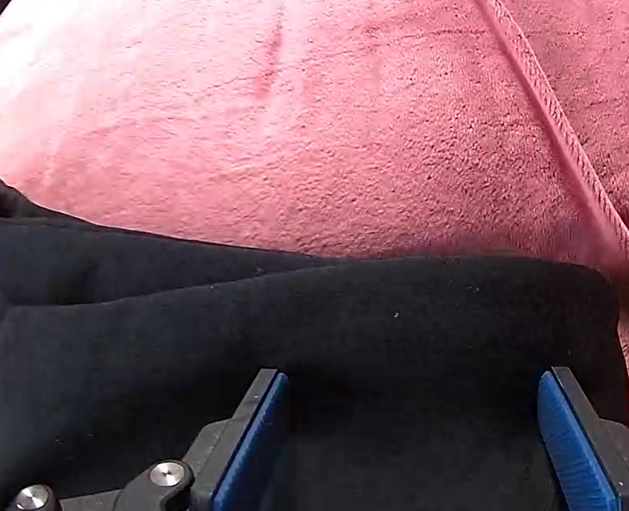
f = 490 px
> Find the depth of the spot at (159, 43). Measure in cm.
26.5
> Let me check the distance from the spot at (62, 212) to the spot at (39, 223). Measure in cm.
4.5
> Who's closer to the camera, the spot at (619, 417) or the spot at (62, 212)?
spot at (619, 417)
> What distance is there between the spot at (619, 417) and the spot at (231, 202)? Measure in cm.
15.3
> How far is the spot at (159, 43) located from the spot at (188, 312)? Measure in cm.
20.7
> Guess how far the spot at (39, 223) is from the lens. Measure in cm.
18.7
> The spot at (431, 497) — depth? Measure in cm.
9.7
